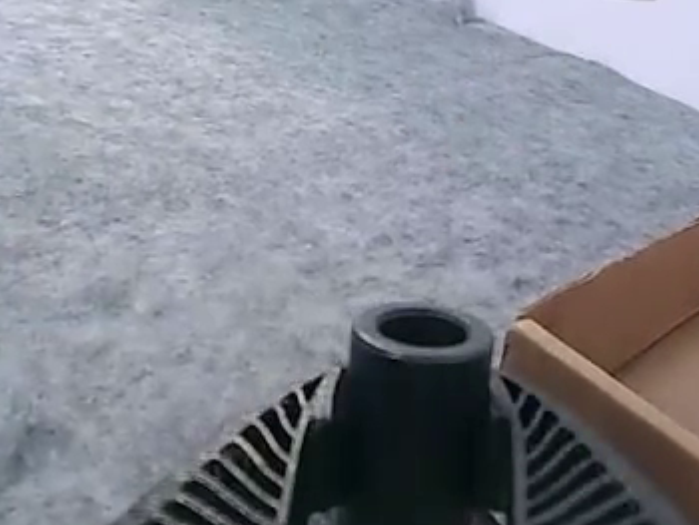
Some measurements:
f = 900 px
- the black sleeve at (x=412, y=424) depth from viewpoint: 11.7cm.
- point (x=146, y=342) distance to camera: 23.5cm.
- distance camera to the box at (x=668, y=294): 24.7cm.
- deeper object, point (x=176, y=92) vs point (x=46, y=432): Point (x=176, y=92).
